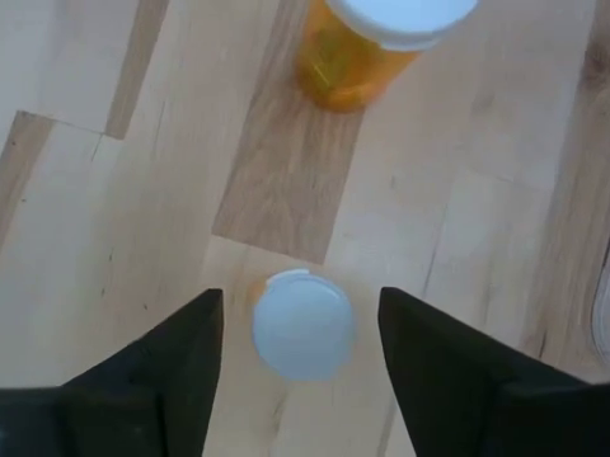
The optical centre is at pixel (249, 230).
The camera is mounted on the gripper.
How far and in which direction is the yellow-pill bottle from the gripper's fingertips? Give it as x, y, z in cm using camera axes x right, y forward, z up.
[2.0, 0.0, 7.0]
